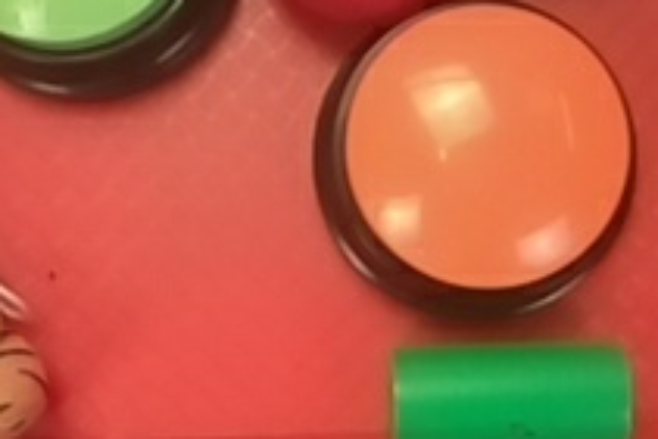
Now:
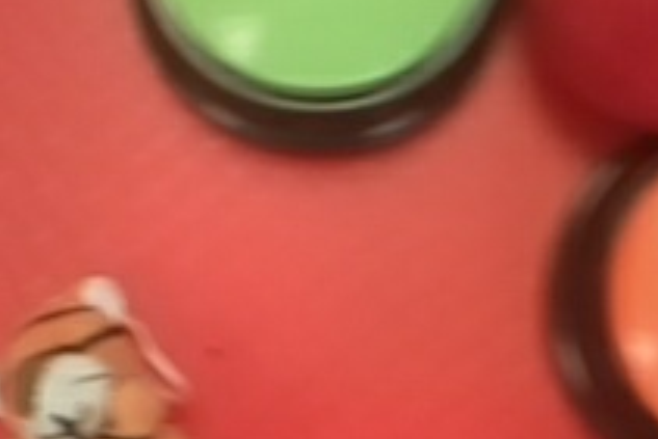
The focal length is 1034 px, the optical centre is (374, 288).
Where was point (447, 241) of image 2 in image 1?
[229, 150]
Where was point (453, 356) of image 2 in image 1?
[249, 244]
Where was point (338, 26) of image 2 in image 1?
out of view
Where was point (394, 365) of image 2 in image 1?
[201, 260]
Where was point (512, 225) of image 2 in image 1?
[282, 128]
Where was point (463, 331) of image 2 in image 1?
[254, 223]
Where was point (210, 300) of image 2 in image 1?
[43, 232]
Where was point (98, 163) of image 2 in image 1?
out of view
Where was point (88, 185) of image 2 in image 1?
out of view
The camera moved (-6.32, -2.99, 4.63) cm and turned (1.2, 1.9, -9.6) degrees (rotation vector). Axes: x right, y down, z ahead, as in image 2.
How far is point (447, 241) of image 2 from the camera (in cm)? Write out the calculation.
In image 1: (229, 150)
Lens distortion: small
Without the rotation = (229, 150) rotated by (-1.2, -1.9, 9.6) degrees = (218, 146)
Shift in x = 218 - 447 = -229 px
Pixels from centre = 218 - 374 = -156 px
Depth = (focal length * move right - pixels from centre * move ahead) / shift = (1034 * (-6.32) - (-156) * 4.63) / (-229) = (-6534.88 - (-722.28)) / (-229) = -5812.6 / (-229) = 25.4 cm
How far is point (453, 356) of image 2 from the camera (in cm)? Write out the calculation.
In image 1: (249, 244)
Lens distortion: small
Without the rotation = (249, 244) rotated by (-1.2, -1.9, 9.6) degrees = (222, 242)
Shift in x = 222 - 453 = -231 px
Pixels from centre = 222 - 374 = -152 px
Depth = (focal length * move right - pixels from centre * move ahead) / shift = (1034 * (-6.32) - (-152) * 4.63) / (-231) = (-6534.88 - (-703.76)) / (-231) = -5831.12 / (-231) = 25.2 cm
